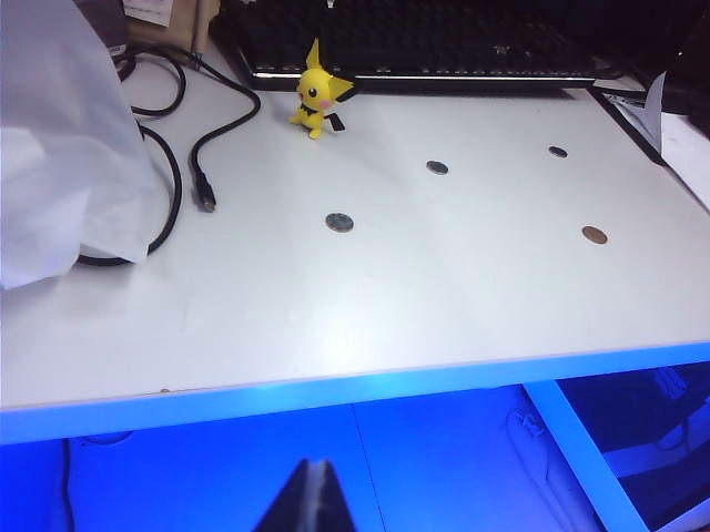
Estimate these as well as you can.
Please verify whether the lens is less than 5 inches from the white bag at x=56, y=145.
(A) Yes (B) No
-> B
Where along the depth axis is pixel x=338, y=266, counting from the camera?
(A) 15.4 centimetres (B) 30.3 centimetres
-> B
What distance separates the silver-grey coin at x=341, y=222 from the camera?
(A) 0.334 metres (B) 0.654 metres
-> A
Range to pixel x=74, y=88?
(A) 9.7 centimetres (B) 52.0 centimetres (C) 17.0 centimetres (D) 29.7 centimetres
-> D
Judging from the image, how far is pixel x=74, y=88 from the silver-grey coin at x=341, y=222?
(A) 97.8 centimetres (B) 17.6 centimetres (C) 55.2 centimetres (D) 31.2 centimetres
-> B
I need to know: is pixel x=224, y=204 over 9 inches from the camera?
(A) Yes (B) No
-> A
